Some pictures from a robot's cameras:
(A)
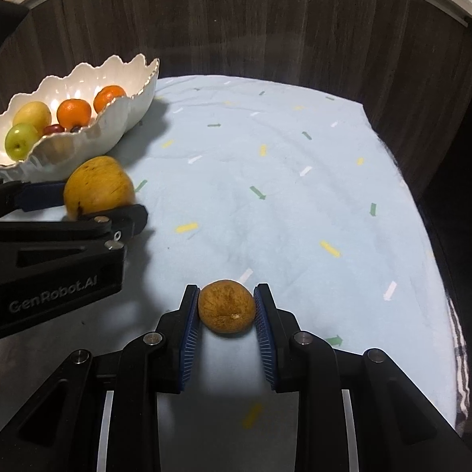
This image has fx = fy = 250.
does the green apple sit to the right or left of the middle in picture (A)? Left.
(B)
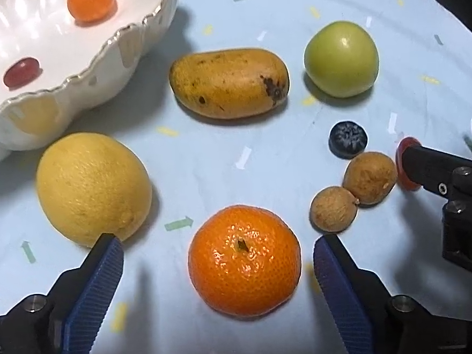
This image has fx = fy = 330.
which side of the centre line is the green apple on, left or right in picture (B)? Right.
